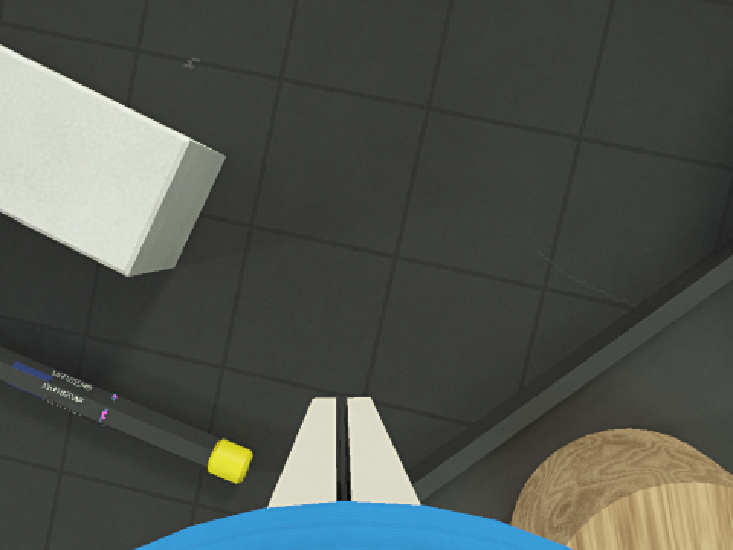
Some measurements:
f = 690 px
| straight-line distance the surface at (519, 207) to the block at pixel (20, 136) | 11.5 centimeters |
| the pencil at pixel (92, 402) distance from viewpoint | 17.0 centimeters |
| camera range to the block at pixel (20, 136) | 14.0 centimeters |
| d(the surface at (695, 177), the pencil at pixel (92, 402)) | 15.8 centimeters |
